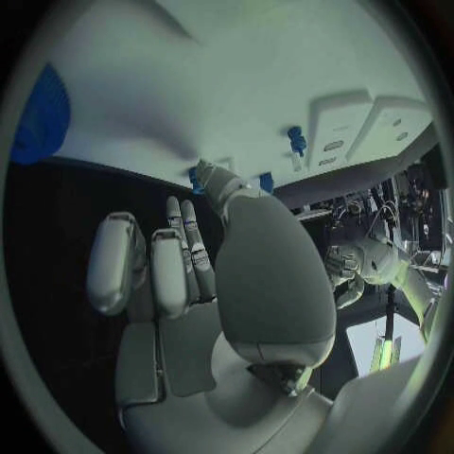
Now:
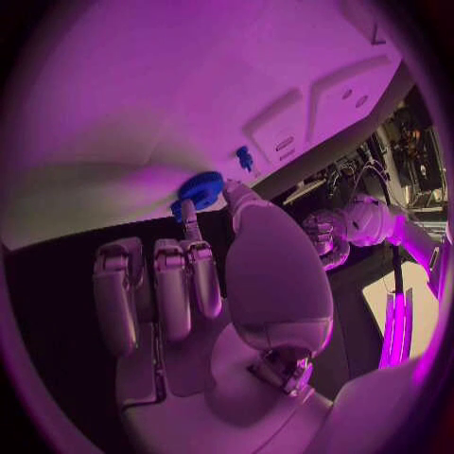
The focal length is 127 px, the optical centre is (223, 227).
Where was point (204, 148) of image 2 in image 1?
[266, 100]
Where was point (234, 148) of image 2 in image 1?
[289, 124]
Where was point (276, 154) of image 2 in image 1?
[321, 155]
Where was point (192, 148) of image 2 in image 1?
[254, 91]
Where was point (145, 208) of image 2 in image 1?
[159, 157]
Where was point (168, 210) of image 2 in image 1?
[185, 175]
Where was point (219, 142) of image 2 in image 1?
[282, 104]
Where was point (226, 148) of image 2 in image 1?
[283, 118]
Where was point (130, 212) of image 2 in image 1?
[138, 154]
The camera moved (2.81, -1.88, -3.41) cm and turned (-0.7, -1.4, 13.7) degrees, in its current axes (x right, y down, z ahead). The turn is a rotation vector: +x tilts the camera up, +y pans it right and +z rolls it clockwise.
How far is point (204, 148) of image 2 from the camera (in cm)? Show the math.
In image 1: (266, 100)
Lens distortion: too large to triangulate
Estimated depth: about 9.7 cm
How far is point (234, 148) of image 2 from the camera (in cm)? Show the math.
In image 1: (289, 124)
Lens distortion: too large to triangulate
Estimated depth: about 11.6 cm
